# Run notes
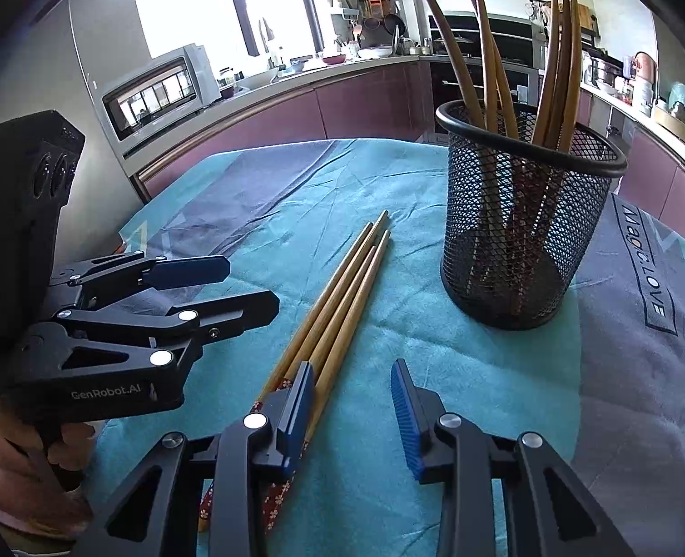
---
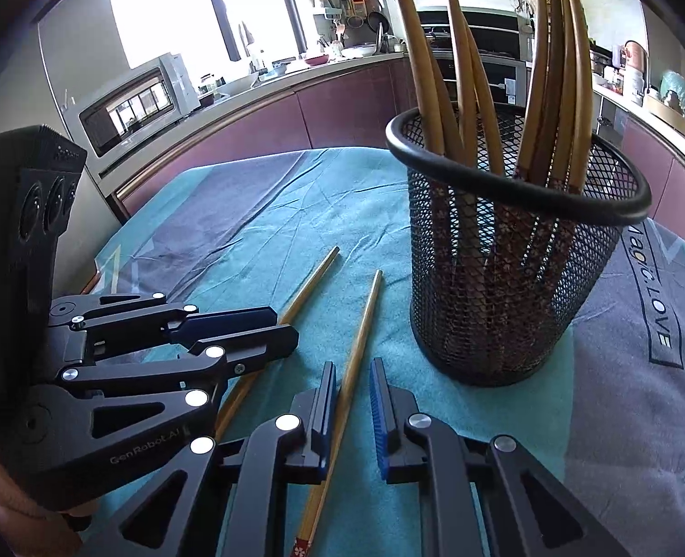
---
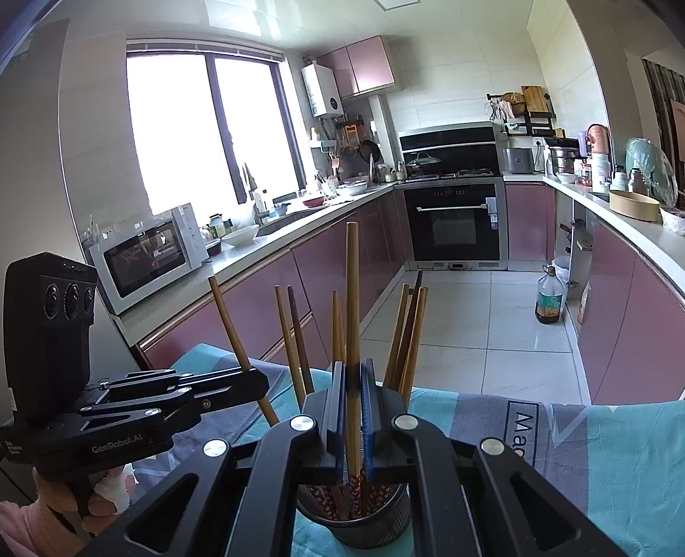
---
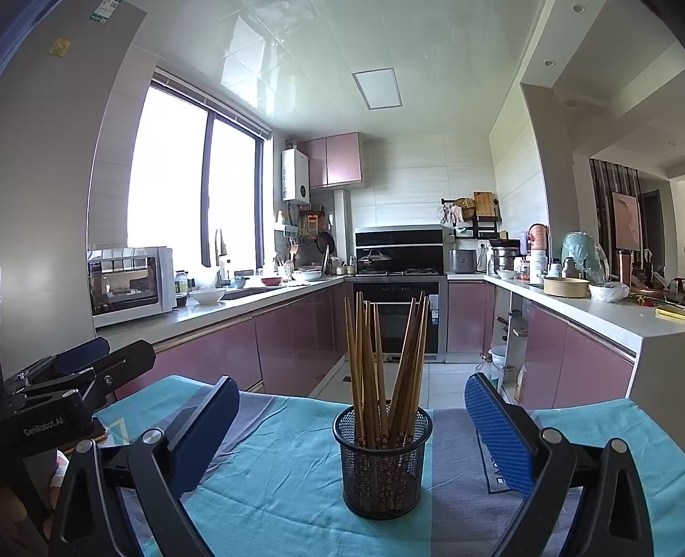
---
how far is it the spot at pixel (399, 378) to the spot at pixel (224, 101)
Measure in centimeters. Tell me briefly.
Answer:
Looks like 221.0 cm.
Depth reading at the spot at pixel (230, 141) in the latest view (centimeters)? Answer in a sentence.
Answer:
It's 188.9 cm away.
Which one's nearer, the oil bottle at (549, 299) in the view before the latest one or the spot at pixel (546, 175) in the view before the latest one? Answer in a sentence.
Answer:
The oil bottle at (549, 299) in the view before the latest one is the nearer one.
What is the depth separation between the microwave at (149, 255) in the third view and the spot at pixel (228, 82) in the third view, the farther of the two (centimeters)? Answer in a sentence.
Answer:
Depth difference is 71.8 cm.
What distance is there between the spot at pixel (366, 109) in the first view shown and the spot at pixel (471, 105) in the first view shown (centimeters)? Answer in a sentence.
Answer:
The distance is about 130.1 cm.
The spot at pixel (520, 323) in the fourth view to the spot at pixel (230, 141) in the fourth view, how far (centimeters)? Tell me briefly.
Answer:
Close to 239.6 cm.
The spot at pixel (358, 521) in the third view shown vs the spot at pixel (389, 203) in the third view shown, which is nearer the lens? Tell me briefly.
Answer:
The spot at pixel (358, 521) in the third view shown.
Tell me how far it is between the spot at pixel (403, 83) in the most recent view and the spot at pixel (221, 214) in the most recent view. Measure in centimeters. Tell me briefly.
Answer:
Somewhere around 163.7 cm.
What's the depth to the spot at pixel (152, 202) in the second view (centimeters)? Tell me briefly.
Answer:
About 35.2 cm.
